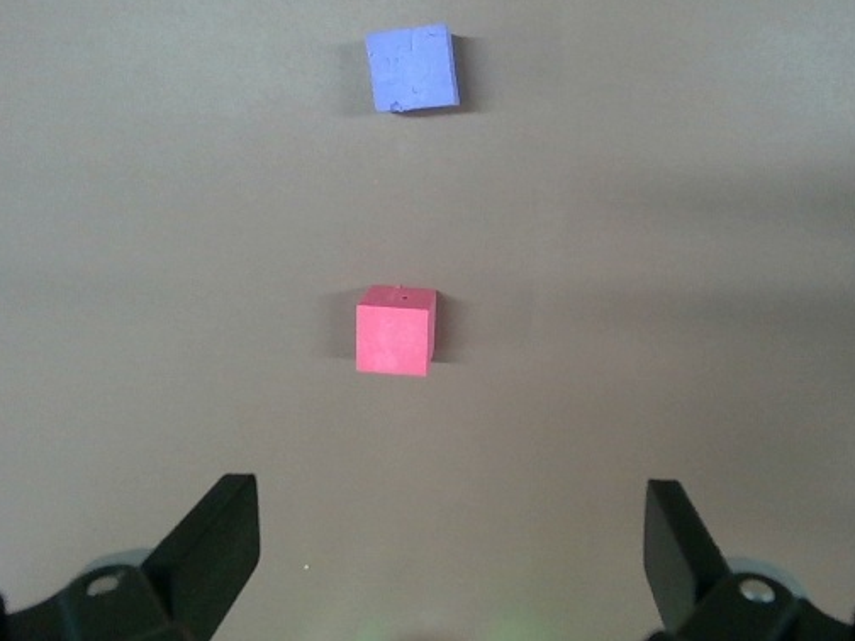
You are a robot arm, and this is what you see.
1. Which of the red-pink cube at (x=396, y=331) or the purple-blue cube at (x=413, y=70) sits with a smaller gap to the image's lower border?
The red-pink cube
2. If the red-pink cube at (x=396, y=331) switched sides relative to the gripper, would it end up on the camera's right?
Yes
3. From the camera's view, does the red-pink cube at (x=396, y=331) add to the count of things on the gripper's left side?
Yes
